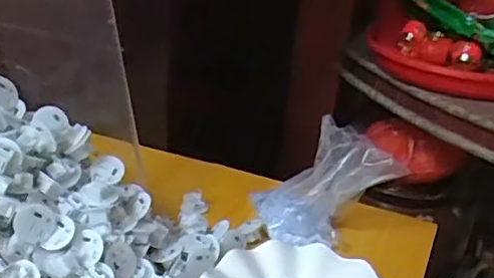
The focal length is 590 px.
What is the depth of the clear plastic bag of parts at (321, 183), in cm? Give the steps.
Opposite edges: (366, 136), (272, 239)
True size: about 15.4 cm
Apparent size = sqrt((366 - 272)^2 + (239 - 136)^2) = 139 px
Distance = focal length * true size / apparent size = 590 * 15.4 / 139 = 65.4 cm
